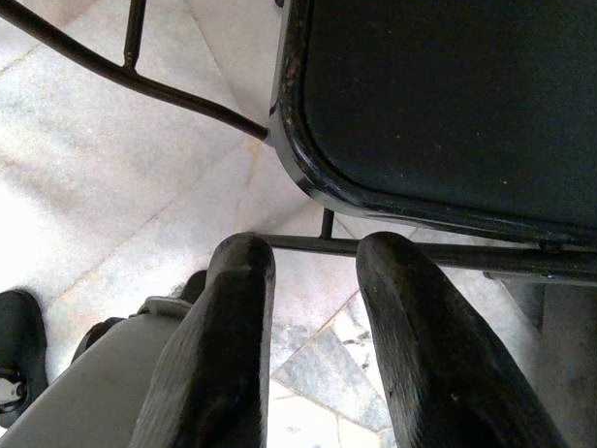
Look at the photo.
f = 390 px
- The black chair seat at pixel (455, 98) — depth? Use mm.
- ~241 mm.
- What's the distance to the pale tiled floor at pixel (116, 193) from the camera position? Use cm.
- ~60.9 cm.
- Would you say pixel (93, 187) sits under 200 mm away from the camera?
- Nope.
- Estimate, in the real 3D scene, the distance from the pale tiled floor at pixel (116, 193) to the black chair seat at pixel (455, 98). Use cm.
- ~53.0 cm.
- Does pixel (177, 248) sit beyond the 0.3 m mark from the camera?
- Yep.
